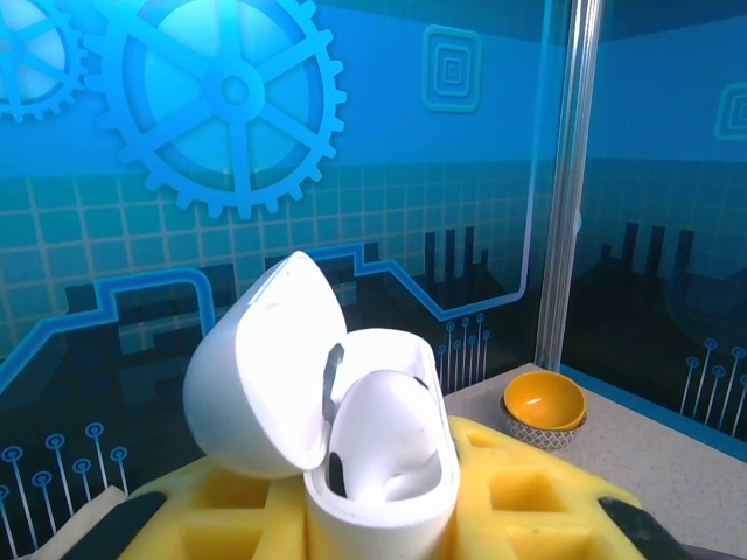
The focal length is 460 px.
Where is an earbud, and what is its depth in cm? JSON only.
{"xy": [388, 432], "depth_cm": 5.8}
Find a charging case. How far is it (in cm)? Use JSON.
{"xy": [255, 372], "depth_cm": 5.2}
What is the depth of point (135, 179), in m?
0.477
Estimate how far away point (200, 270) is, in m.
0.535
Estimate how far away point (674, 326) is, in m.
0.744
